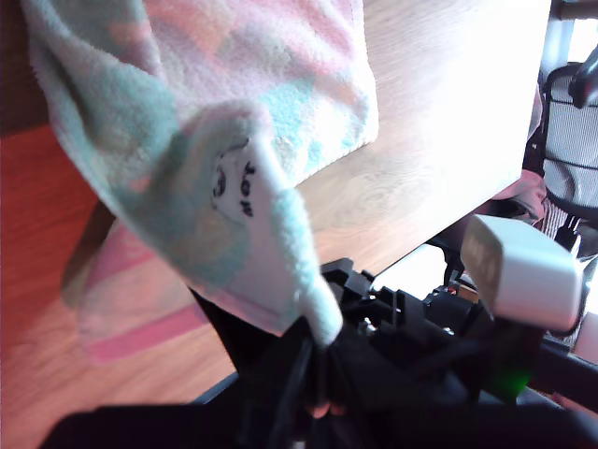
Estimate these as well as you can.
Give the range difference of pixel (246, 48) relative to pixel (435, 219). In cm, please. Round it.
I'd say -27 cm.
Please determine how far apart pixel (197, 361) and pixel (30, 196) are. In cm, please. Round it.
About 17 cm apart.
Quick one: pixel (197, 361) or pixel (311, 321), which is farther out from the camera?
I think pixel (197, 361).
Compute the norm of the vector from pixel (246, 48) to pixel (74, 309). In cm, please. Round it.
~19 cm
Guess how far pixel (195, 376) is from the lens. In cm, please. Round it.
I'd say 33 cm.
